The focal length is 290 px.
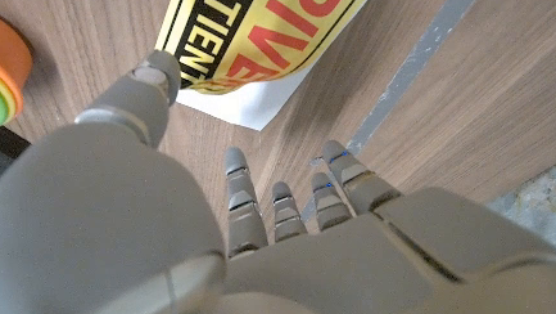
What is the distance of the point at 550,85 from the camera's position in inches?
10.46

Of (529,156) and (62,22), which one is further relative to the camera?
(529,156)

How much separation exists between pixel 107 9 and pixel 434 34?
21.5 centimetres

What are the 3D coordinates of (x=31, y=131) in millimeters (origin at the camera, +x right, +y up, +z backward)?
(-210, 20, -226)

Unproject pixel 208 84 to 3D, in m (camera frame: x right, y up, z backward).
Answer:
(-0.052, 0.049, -0.209)

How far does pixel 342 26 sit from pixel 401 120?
11.7cm

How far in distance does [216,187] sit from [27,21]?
20.9 centimetres

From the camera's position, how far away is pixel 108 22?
6.74 inches

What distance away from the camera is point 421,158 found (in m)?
0.33

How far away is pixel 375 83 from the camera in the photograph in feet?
0.78

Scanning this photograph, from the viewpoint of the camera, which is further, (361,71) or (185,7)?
(361,71)

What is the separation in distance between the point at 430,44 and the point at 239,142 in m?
0.17

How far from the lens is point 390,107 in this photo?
0.26 m

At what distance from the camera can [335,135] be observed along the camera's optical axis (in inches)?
11.03

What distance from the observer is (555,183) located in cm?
36.1

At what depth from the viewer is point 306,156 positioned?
30.1 centimetres

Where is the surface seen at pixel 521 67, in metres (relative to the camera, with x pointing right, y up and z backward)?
(0.191, 0.064, -0.247)

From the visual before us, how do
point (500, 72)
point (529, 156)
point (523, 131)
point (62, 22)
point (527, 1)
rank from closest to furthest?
point (62, 22), point (527, 1), point (500, 72), point (523, 131), point (529, 156)

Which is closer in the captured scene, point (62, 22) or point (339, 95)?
point (62, 22)

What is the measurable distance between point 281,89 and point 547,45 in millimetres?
197

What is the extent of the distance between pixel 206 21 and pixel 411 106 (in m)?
0.19

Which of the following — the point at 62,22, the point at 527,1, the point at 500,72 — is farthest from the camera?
the point at 500,72

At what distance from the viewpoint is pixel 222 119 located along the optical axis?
243 mm
